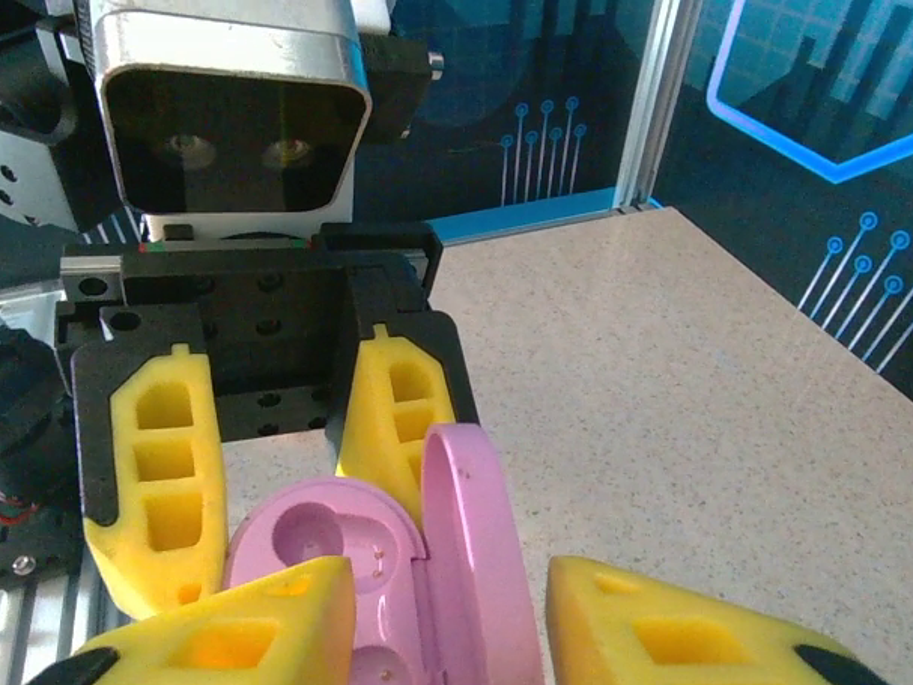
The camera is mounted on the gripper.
Q: If the gripper moved straight forward, would it pass the pink charging case at pixel [444, 605] at a distance of at most 1 inch? (yes/no)
A: yes
Q: Would the lid at pixel [485, 616] come within reach after the fingertips travel 1.5 inches straight toward it? (yes/no)
A: yes
